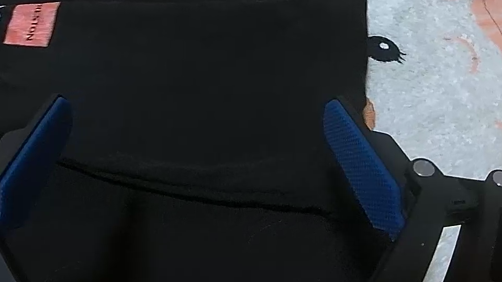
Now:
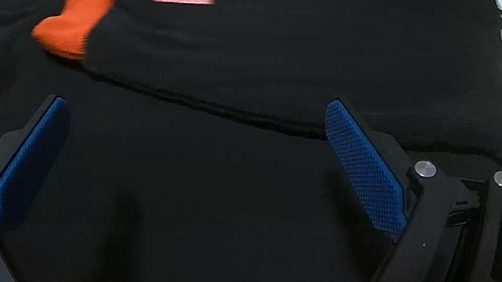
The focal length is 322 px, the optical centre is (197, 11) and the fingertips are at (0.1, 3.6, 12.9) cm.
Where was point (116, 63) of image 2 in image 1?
out of view
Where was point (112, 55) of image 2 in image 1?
out of view
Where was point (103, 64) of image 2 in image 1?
out of view
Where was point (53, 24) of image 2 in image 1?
out of view
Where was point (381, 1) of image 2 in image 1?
[211, 39]
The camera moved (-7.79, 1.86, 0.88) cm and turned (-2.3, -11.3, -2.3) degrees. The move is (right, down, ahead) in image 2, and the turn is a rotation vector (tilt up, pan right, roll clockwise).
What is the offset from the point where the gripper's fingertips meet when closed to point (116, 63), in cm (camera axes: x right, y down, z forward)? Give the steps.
Match in image 1: out of view, so can't triangulate
Estimated depth ≈ 19.3 cm
Right of the camera ≈ -5.0 cm
Down from the camera ≈ 3.2 cm
From the fingertips = (right, down, depth) - fingertips = (-5.0, 3.2, 19.3) - (0.1, 3.6, 12.9) = (-5.1, -0.4, 6.4) cm
Is that point where the fingertips would close? no
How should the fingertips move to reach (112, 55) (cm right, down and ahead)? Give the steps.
Match in image 1: out of view, so can't triangulate
Estimated depth ≈ 19.5 cm
Right of the camera ≈ -5.4 cm
Down from the camera ≈ 2.8 cm
From the fingertips = (right, down, depth) - fingertips = (-5.4, 2.8, 19.5) - (0.1, 3.6, 12.9) = (-5.5, -0.8, 6.6) cm
Is that point where the fingertips would close? no
